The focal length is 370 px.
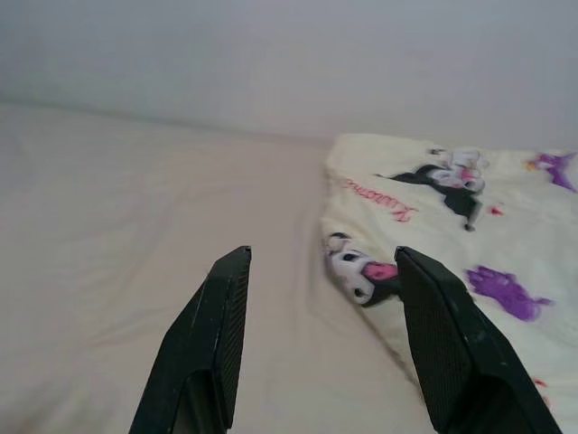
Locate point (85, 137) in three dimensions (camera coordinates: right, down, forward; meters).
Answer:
(-0.502, -0.185, 0.910)

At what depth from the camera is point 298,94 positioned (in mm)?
904

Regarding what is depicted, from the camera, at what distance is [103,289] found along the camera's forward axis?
0.554 m

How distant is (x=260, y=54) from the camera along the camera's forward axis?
0.867m

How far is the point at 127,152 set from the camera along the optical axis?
87.2 centimetres

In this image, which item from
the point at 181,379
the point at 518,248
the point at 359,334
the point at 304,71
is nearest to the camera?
the point at 181,379

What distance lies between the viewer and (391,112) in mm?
895

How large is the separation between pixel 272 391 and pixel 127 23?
34.31 inches

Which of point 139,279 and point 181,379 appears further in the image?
point 139,279

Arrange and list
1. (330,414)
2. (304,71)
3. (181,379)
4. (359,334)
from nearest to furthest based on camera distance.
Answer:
1. (181,379)
2. (330,414)
3. (359,334)
4. (304,71)

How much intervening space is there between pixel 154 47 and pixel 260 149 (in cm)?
35.6

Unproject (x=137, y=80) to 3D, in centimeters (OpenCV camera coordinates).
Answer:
(-39.0, -34.1, 95.4)

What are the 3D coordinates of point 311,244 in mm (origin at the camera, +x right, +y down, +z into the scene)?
(40, 56, 649)

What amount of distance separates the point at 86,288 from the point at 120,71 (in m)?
0.631

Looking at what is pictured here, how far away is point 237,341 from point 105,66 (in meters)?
1.056

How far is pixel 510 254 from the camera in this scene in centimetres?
58.9

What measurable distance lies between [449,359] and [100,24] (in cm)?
106.2

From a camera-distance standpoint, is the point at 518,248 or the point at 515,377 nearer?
the point at 515,377

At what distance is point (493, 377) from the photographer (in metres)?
0.064

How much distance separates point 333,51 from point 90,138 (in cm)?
62.5

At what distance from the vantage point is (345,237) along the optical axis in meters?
0.581

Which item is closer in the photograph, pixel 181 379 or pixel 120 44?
pixel 181 379

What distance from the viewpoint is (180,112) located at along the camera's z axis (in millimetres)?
986
